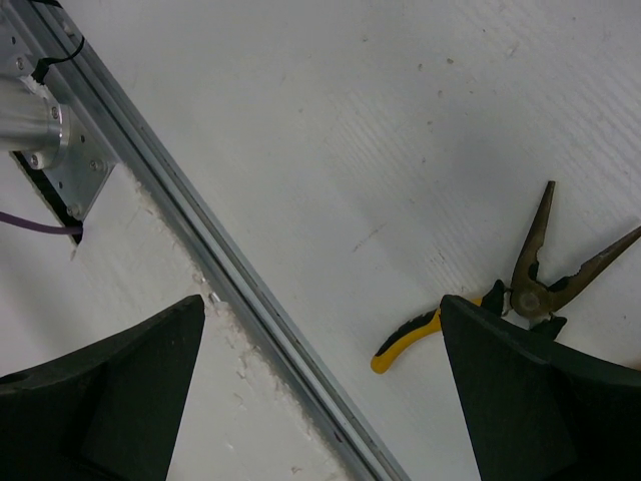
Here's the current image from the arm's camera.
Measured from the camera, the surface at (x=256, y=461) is 0.323 m away.
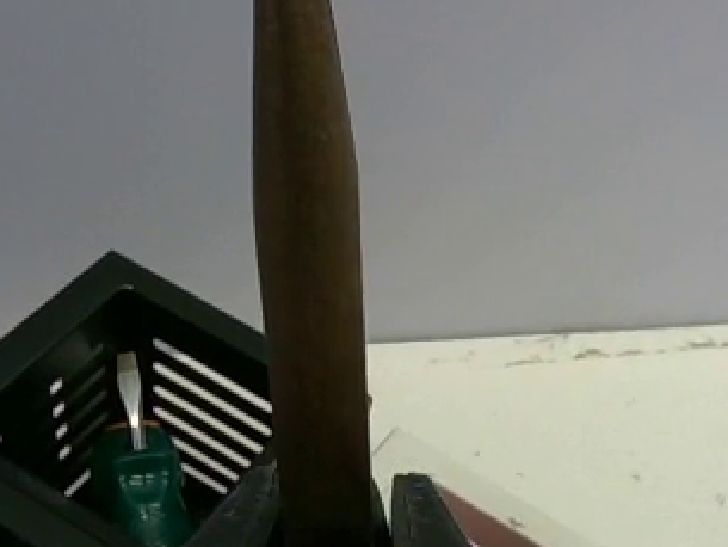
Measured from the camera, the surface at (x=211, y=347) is 0.312 m away.
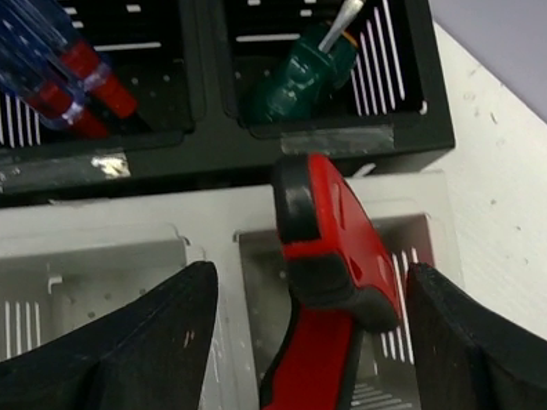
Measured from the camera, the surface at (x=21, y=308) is 0.244 m away.
